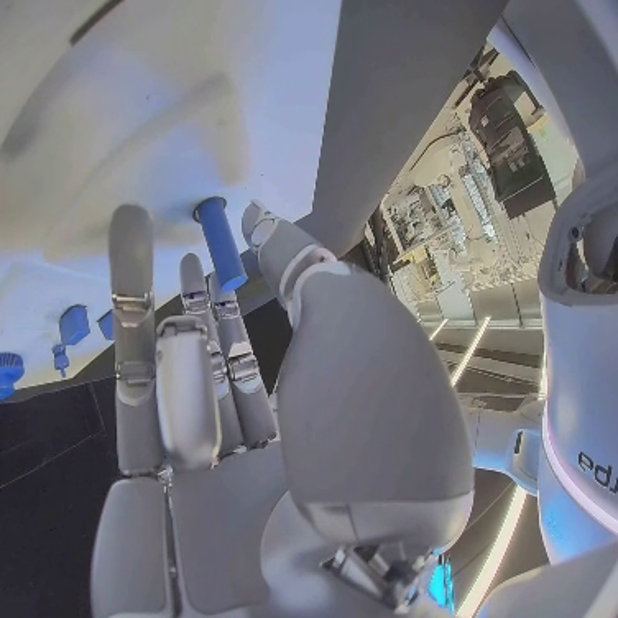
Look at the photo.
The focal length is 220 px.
Q1. What is the distance between the camera and the blue peg near column 221, row 244? Use a full sentence.
A1. The distance between the camera and the blue peg near column 221, row 244 comes out to 4.4 inches.

Q2. Compute the depth of point column 145, row 193 in camera coordinates. Use a full sentence.
A2. The distance from the camera to point column 145, row 193 is 3.2 inches.

Q3. How far into the scene is point column 211, row 244, counting from the camera? Use a full sentence.
A3. Seen from the camera, point column 211, row 244 lies at a depth of 4.4 inches.

Q4. Ranking point column 160, row 270 and point column 211, row 117 by distance from the camera, which comes out farther? Use a full sentence.
A4. Of point column 160, row 270 and point column 211, row 117, the one with the larger depth is point column 160, row 270.

Q5. What depth would a depth sensor at the camera report for point column 196, row 170? Use a full sentence.
A5. Relative to the camera, point column 196, row 170 sits at a depth of 3.6 inches.

Q6. Camera-to-point column 278, row 334 range? Use a full sentence.
A6. Relative to the camera, point column 278, row 334 sits at a depth of 25.3 inches.

Q7. Can you tell how far point column 418, row 120 is from the camera? Use a full sentence.
A7. Along the camera's viewing axis, point column 418, row 120 is 6.9 inches out.

